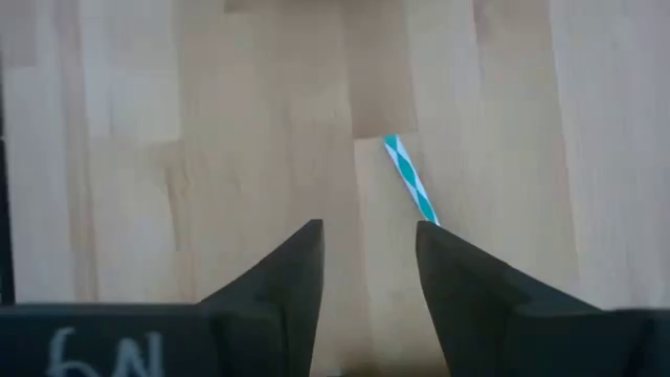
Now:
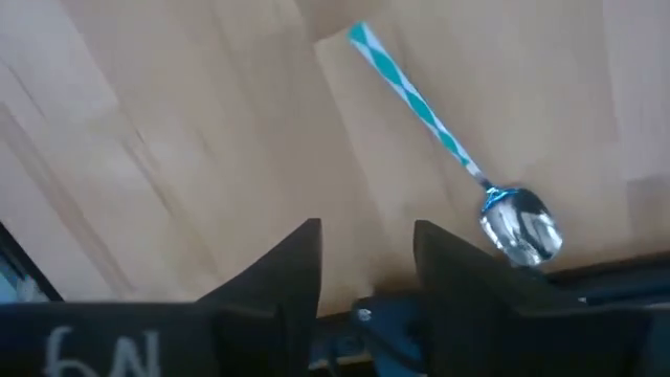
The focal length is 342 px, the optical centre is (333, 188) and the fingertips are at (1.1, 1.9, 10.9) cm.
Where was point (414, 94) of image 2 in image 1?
[424, 196]
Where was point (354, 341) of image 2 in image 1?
out of view
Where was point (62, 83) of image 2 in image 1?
[142, 112]
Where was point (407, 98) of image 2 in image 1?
[417, 198]
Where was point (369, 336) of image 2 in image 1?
out of view
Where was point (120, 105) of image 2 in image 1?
[181, 140]
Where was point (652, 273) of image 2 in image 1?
out of view
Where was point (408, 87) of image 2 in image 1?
[420, 189]
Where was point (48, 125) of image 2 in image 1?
[111, 140]
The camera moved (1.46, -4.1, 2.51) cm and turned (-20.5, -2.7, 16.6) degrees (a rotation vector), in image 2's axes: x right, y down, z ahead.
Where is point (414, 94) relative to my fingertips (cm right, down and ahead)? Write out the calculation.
Match in image 1: (424, 196)
Lens distortion: small
Without the rotation = (424, 196) rotated by (20.5, 2.7, -16.6) degrees = (428, 38)
Disparity in y = 38 - 94 = -56 px
Pixels from centre = 38 - 188 = -150 px
Depth = (focal length · move down - pixels from centre · move ahead) / disparity = (342 · (-4.1) - (-150) · 2.51) / (-56) = (-1402.2 - (-376.5)) / (-56) = -1025.7 / (-56) = 18.3 cm
Right of the camera = (x - centre x) · depth / focal length = (414 - 333) · 18.3 / 342 = 4.3 cm
Down from the camera = (y - centre y) · depth / focal length = (94 - 188) · 18.3 / 342 = -5.0 cm
Offset = (right, down, depth) - fingertips = (4.3, -5.0, 18.3) - (1.1, 1.9, 10.9) = (3.2, -6.9, 7.4) cm
Would the fingertips close on that exact spot? no
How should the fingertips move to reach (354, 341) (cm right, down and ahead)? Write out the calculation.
Match in image 1: out of view, so can't triangulate
Depth ≈ 24.4 cm
Right of the camera ≈ 1.5 cm
Down from the camera ≈ 11.1 cm
Offset = (right, down, depth) - fingertips = (1.5, 11.1, 24.4) - (1.1, 1.9, 10.9) = (0.4, 9.2, 13.5) cm
Would the fingertips close on that exact spot? no
